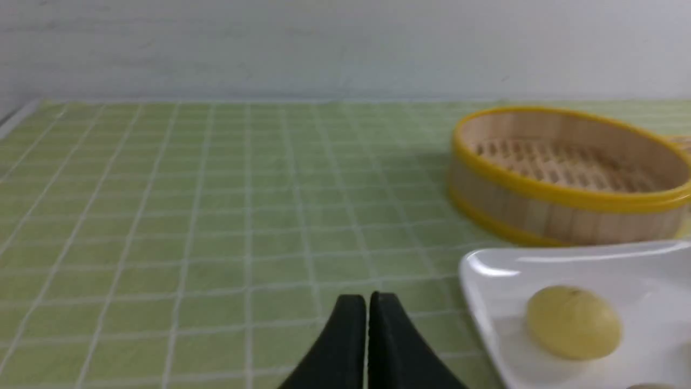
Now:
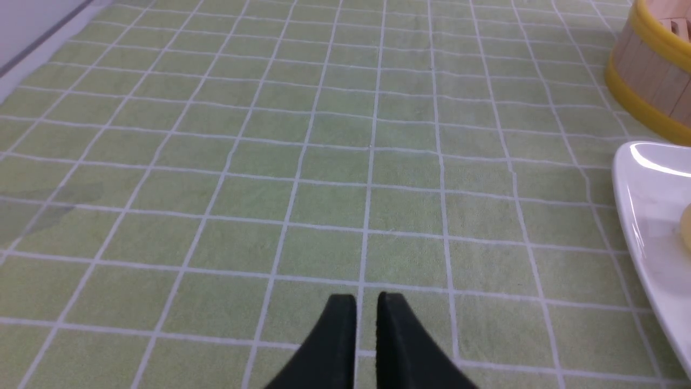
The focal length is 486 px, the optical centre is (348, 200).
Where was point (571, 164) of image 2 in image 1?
[430, 275]
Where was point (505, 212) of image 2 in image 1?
hidden
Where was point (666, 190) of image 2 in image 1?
[511, 287]
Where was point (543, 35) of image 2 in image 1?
[391, 162]
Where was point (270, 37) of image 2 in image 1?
[135, 192]
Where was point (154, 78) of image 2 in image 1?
[6, 251]
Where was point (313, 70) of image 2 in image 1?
[182, 220]
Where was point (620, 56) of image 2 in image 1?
[453, 176]
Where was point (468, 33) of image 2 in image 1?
[327, 168]
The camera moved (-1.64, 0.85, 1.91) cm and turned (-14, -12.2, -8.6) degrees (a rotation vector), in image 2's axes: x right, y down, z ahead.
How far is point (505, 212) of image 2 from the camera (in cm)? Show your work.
In image 1: hidden, so can't triangulate
Depth by eye ≈ 31.5 cm
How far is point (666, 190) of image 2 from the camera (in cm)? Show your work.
In image 1: (511, 287)
Lens distortion: small
Without the rotation = (511, 287) rotated by (14, 12.2, 8.6) degrees = (624, 203)
Disparity in x = 624 − 666 = -42 px
Pixels from centre = 624 − 348 = 276 px
Depth = (focal length × move right − pixels from centre × move ahead) / disparity = (486 × (-1.64) − 276 × 1.91) / (-42) = (-797.04 − 527.16) / (-42) = -1324.2 / (-42) = 31.5 cm
